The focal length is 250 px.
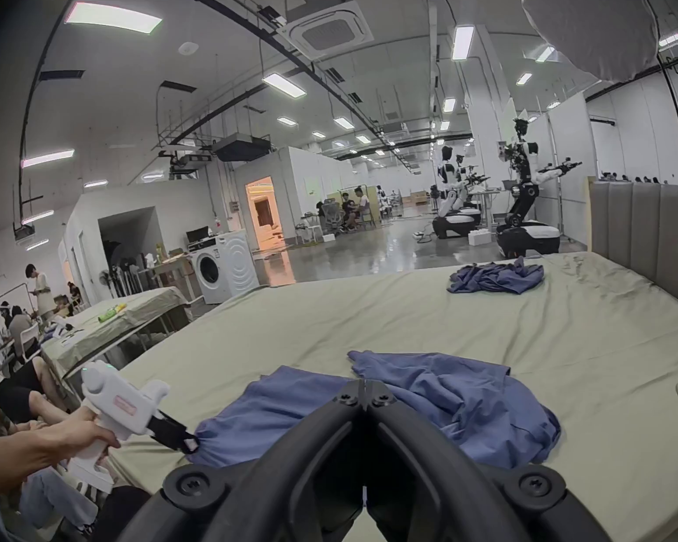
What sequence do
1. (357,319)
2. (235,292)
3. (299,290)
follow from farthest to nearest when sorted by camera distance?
(235,292), (299,290), (357,319)

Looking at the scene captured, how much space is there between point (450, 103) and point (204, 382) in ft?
26.80

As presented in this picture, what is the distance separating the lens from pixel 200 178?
7.05 m

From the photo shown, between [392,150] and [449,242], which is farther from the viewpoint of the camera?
[392,150]

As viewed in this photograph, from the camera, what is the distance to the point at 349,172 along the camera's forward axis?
7.92 meters

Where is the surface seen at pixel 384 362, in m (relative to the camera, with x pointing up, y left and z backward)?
(-0.195, -0.095, -0.502)

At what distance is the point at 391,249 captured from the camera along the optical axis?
401.0 cm

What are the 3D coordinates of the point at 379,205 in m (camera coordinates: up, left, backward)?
(1.969, -1.167, -7.194)

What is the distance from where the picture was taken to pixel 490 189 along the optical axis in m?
3.31

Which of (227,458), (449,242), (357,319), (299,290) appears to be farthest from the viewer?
(449,242)

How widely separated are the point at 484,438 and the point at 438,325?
15.00 inches

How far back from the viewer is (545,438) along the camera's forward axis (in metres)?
0.20

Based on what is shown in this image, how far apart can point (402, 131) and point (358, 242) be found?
4.60 m

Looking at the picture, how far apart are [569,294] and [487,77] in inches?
261.62

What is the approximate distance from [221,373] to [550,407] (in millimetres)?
749

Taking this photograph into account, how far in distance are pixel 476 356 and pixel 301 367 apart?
0.40 meters

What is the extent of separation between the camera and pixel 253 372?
1.910 ft

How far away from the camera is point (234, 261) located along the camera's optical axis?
2994 millimetres

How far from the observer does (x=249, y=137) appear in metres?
6.24

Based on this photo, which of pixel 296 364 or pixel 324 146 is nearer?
pixel 296 364

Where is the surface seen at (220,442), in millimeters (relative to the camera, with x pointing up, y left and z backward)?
(-308, 227, -356)

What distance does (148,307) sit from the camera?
146.6 cm

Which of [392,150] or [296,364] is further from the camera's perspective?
[392,150]
